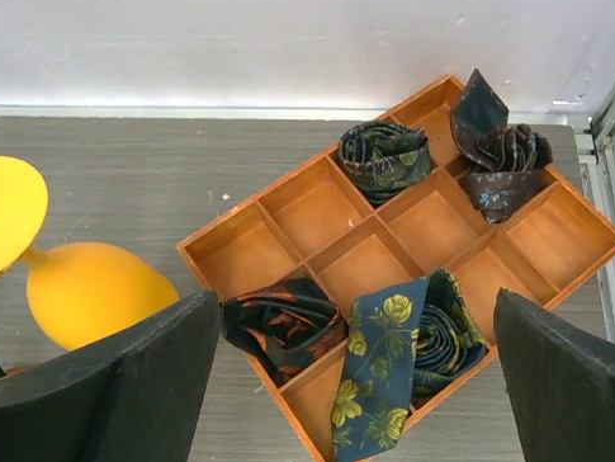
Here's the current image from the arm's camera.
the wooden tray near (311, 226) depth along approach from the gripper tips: 26.7 cm
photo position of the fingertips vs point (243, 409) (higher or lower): Higher
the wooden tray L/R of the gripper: Left
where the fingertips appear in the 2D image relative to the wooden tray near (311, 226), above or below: Below
